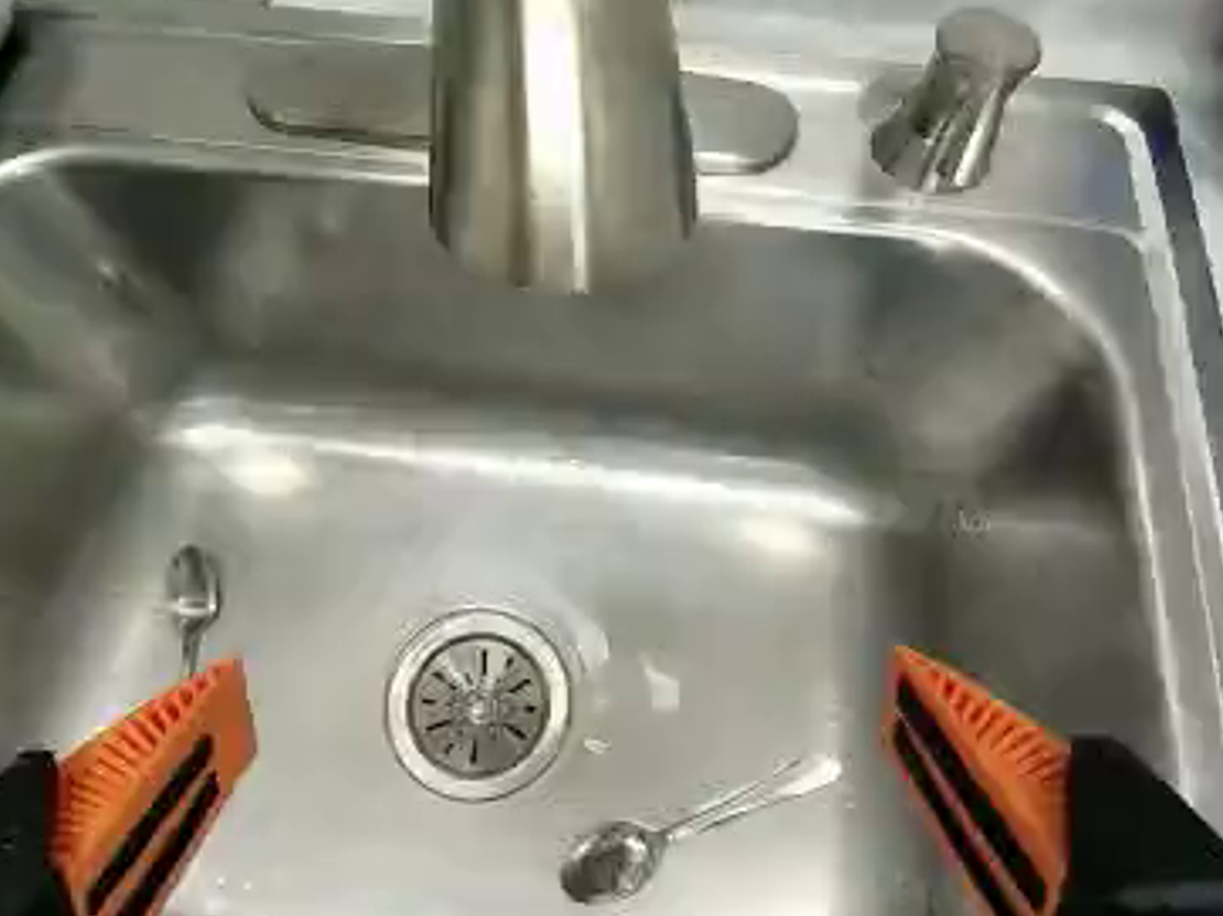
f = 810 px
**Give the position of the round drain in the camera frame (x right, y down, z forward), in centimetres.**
-5.0, 11.8, 50.3

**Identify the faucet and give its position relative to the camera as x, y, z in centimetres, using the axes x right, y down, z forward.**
0.1, -5.7, 14.0

